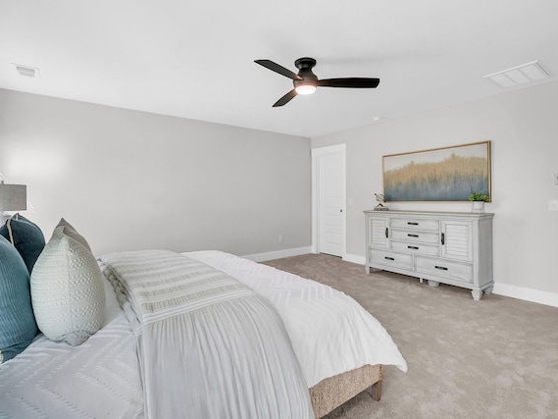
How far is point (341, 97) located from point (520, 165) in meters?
2.26

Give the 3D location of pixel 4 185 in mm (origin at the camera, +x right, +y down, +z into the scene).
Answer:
(-2336, -199, 2416)

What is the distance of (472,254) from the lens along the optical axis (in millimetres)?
3429

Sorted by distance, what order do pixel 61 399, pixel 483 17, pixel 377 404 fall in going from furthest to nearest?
pixel 483 17, pixel 377 404, pixel 61 399

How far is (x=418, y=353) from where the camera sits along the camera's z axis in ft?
7.34

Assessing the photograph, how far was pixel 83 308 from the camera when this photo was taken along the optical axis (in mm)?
1131

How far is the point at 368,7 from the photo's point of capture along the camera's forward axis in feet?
6.37

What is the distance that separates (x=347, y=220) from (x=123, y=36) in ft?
14.3

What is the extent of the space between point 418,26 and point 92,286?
2.67 m

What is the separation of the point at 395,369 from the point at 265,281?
3.79 ft

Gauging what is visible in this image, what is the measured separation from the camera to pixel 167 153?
4.29 metres

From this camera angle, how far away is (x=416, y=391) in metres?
1.82

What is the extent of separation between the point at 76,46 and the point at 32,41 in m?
0.31

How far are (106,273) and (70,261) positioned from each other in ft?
3.07

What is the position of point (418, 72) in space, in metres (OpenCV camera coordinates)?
(1.41, -1.39, 2.92)

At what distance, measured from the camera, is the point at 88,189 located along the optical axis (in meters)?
3.72

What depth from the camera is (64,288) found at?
3.61 feet

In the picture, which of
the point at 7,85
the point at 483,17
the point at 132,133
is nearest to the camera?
the point at 483,17

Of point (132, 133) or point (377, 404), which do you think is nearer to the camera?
point (377, 404)

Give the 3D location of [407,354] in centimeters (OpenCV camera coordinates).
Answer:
(99, 112, 223)

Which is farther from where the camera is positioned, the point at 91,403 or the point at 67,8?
the point at 67,8

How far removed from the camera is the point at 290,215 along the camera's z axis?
5.76 meters

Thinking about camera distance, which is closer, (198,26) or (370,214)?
(198,26)
